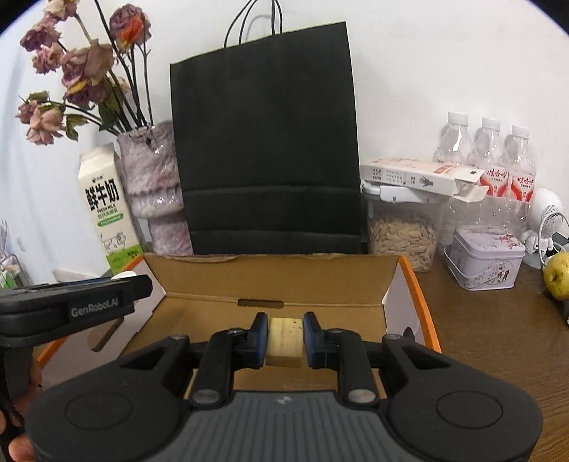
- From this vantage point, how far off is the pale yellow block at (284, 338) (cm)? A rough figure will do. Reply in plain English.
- The pale yellow block at (284, 338) is at a depth of 11 centimetres.
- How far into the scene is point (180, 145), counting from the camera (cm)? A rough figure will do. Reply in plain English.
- The camera is separated from point (180, 145) by 33 centimetres.
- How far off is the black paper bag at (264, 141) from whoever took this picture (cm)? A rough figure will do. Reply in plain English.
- In this image, the depth of the black paper bag at (264, 141) is roughly 30 centimetres.
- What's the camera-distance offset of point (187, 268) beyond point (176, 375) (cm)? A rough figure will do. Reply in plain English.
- From the camera, point (187, 268) is more distant than point (176, 375) by 25 centimetres.
